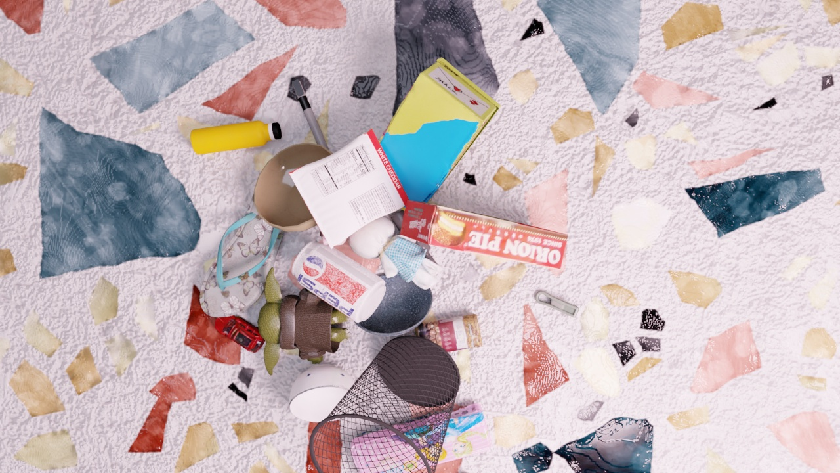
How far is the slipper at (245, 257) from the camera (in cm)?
100.2
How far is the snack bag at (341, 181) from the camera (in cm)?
90.7
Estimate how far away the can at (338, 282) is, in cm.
94.6
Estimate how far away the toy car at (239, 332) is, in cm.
102.5
